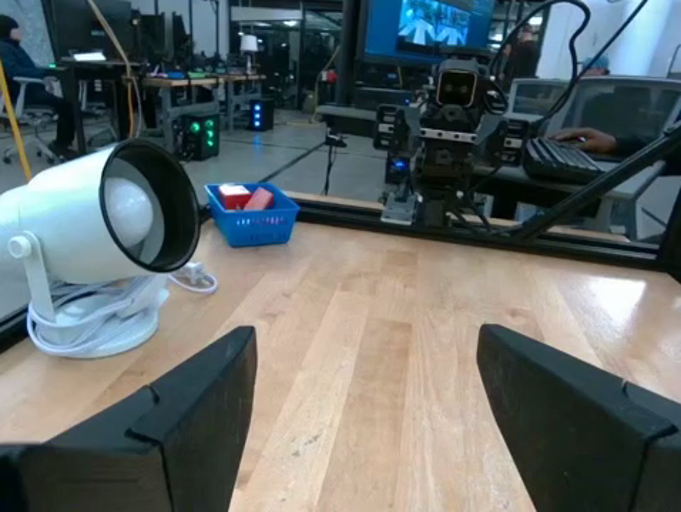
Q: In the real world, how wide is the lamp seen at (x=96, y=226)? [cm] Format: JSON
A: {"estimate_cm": 14.7}
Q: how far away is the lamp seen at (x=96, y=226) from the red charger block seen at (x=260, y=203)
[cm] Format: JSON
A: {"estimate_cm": 37.8}
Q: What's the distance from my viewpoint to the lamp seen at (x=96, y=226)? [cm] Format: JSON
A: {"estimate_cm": 32.7}
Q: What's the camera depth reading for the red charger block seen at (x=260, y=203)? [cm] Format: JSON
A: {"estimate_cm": 69.4}
